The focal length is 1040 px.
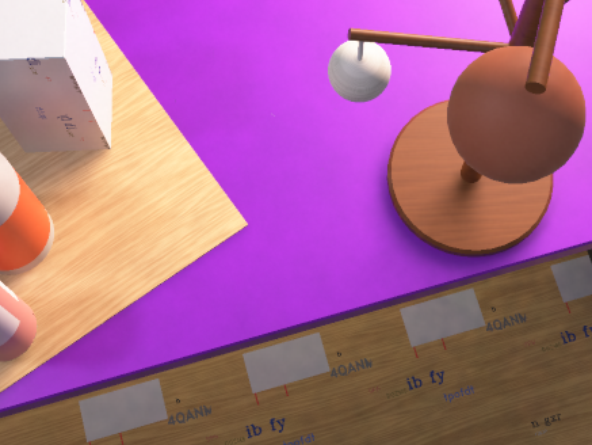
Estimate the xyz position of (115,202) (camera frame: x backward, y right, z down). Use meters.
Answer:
(-0.909, -0.155, -0.017)

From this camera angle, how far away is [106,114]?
907 millimetres

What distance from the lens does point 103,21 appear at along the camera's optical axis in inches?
37.97

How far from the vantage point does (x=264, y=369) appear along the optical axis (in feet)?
5.587

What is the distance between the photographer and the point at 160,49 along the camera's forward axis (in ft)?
3.133

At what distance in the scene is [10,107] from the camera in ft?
2.729

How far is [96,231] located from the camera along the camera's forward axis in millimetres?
902

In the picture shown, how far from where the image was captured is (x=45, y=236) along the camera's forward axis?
0.876m

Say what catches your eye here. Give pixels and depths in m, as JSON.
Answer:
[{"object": "ball", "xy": [515, 117], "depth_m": 0.515}, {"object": "box", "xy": [38, 60], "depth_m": 0.755}]

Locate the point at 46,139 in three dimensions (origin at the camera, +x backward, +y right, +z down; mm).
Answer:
(-896, -211, -71)

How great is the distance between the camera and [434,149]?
90.6cm
